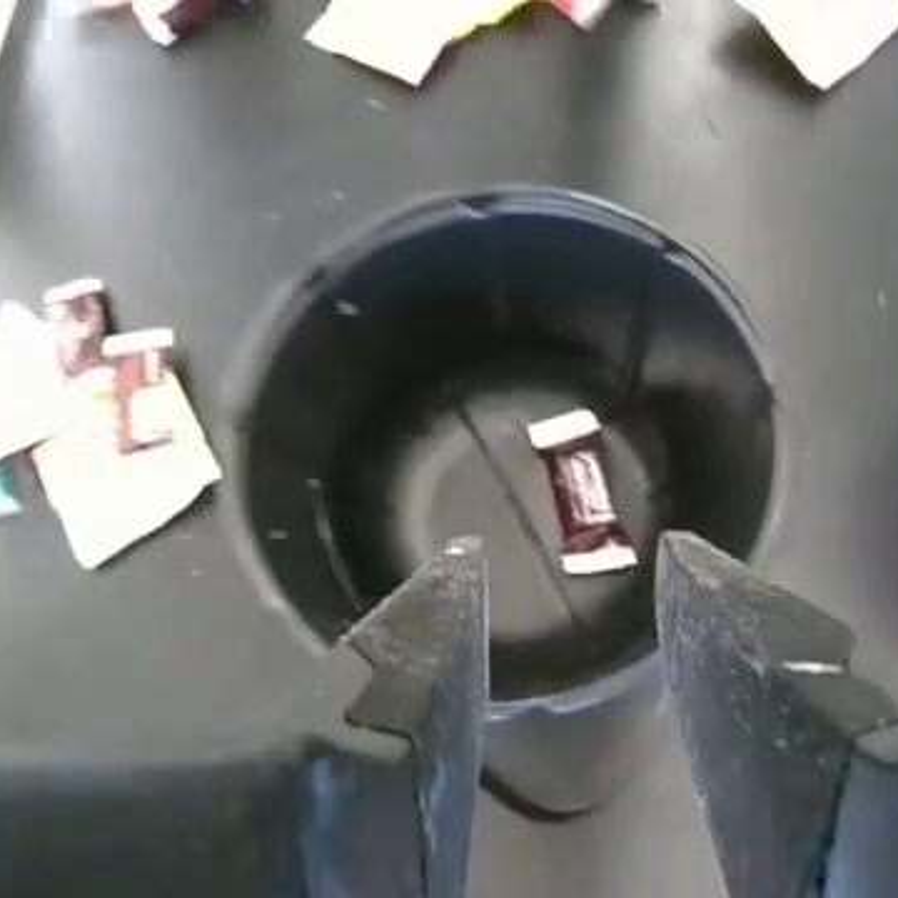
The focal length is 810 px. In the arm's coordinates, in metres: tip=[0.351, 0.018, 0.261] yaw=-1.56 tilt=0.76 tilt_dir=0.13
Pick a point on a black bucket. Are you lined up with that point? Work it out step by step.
Black bucket: pixel (510, 310)
Where the gripper would land if it went straight down: (575, 687)
Offset right in the picture ≈ -0.022 m
Offset up in the picture ≈ 0.160 m
Picture right, in the arm's axes = (cos(yaw), sin(yaw)) = (cos(-1.56), sin(-1.56)) = (0.011, -1.000)
Picture up, in the arm's axes = (-sin(yaw), cos(yaw)) = (1.000, 0.011)
Move = offset right · picture right + offset up · picture up = -0.022 · (0.011, -1.000) + 0.160 · (1.000, 0.011) = (0.160, 0.024) m
New position = tip + move = (0.351, 0.018) + (0.160, 0.024) = (0.511, 0.042) m
Distance to move = √(0.160² + 0.024²) = 0.162 m
Lined up (within 0.02 m)? 0.162 ≥ 0.02, so no
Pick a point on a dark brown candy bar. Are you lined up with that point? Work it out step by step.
Dark brown candy bar: pixel (567, 437)
Where the gripper would land if it went straight down: (575, 687)
Offset right in the picture ≈ 0.000 m
Offset up in the picture ≈ 0.121 m
Picture right, in the arm's axes = (cos(yaw), sin(yaw)) = (cos(-1.56), sin(-1.56)) = (0.011, -1.000)
Picture up, in the arm's axes = (-sin(yaw), cos(yaw)) = (1.000, 0.011)
Move = offset right · picture right + offset up · picture up = 0.000 · (0.011, -1.000) + 0.121 · (1.000, 0.011) = (0.121, 0.001) m
New position = tip + move = (0.351, 0.018) + (0.121, 0.001) = (0.472, 0.019) m
Distance to move = √(0.121² + 0.001²) = 0.121 m
Lined up (within 0.02 m)? 0.121 ≥ 0.02, so no
